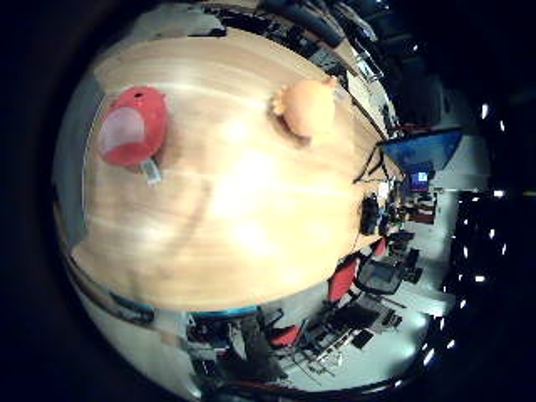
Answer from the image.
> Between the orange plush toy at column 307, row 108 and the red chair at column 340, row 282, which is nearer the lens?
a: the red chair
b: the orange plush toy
b
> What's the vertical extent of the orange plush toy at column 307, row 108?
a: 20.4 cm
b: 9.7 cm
b
